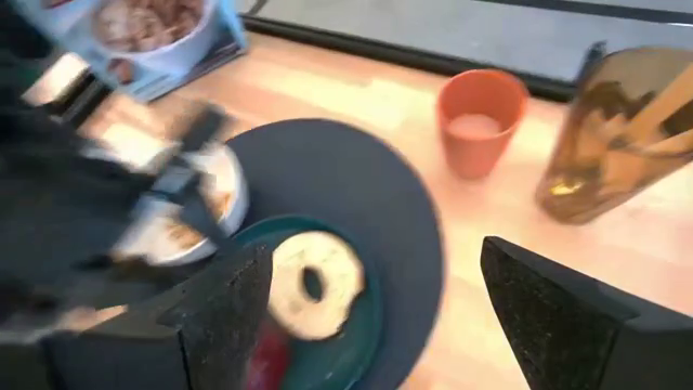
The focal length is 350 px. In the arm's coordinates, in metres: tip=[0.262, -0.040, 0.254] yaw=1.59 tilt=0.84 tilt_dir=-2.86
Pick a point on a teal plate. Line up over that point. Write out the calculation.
Teal plate: at (330, 362)
Where the gripper would land: (432, 327)
Gap right in the image ~ -0.100 m
Gap up in the image ~ -0.032 m
Image right, in the arm's axes = (cos(yaw), sin(yaw)) = (cos(1.59), sin(1.59)) = (-0.019, 1.000)
Image up, in the arm's axes = (-sin(yaw), cos(yaw)) = (-1.000, -0.019)
Move = gap right * image right + gap up * image up = -0.100 * (-0.019, 1.000) + (-0.032) * (-1.000, -0.019) = (0.034, -0.099) m
Target = tip + move = (0.262, -0.040) + (0.034, -0.099) = (0.296, -0.139) m
Length of the move = sqrt(0.034**2 + (-0.099)**2) = 0.105 m
Lined up before moving (within 0.02 m)? 0.105 >= 0.02, so no
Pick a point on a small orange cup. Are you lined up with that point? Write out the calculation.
Small orange cup: at (484, 92)
Where the gripper would land: (432, 327)
Gap right in the image ~ 0.076 m
Gap up in the image ~ 0.213 m
Image right, in the arm's axes = (cos(yaw), sin(yaw)) = (cos(1.59), sin(1.59)) = (-0.019, 1.000)
Image up, in the arm's axes = (-sin(yaw), cos(yaw)) = (-1.000, -0.019)
Move = gap right * image right + gap up * image up = 0.076 * (-0.019, 1.000) + 0.213 * (-1.000, -0.019) = (-0.214, 0.072) m
Target = tip + move = (0.262, -0.040) + (-0.214, 0.072) = (0.048, 0.032) m
Length of the move = sqrt((-0.214)**2 + 0.072**2) = 0.226 m
Lined up (within 0.02 m)? 0.226 >= 0.02, so no
